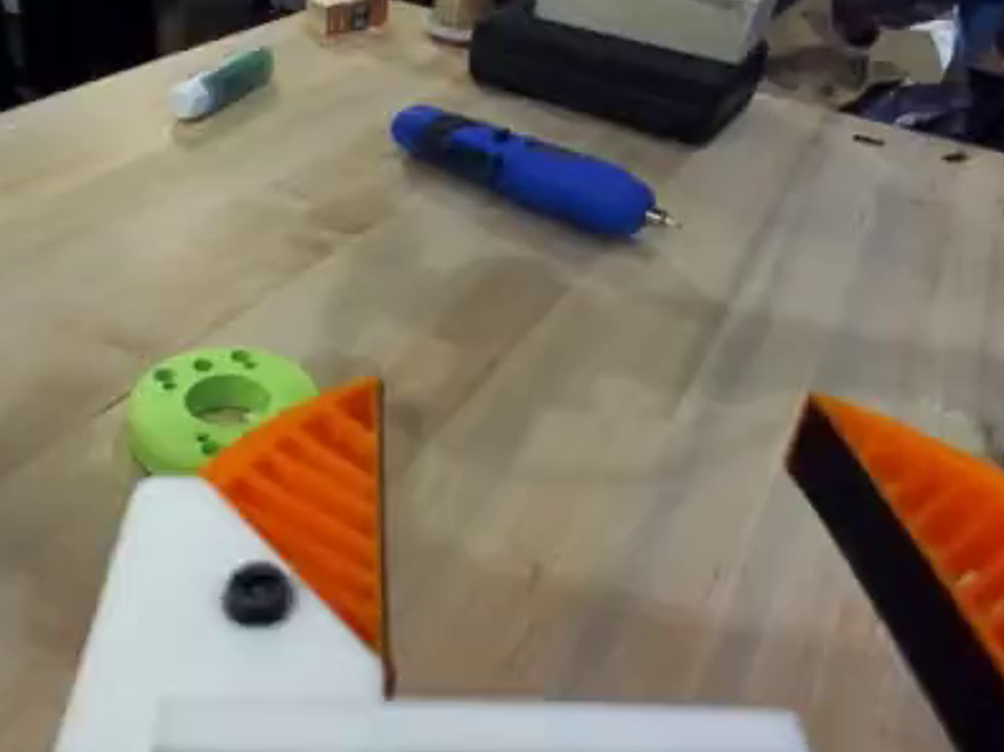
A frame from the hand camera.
**real length of the blue screwdriver in mm? Just the number.**
214

**Please work out how wide the blue screwdriver is. Report lengths in mm. Just the number.**
43

**For this image, determine the depth of the blue screwdriver. Report lengths in mm. Just the number.**
613

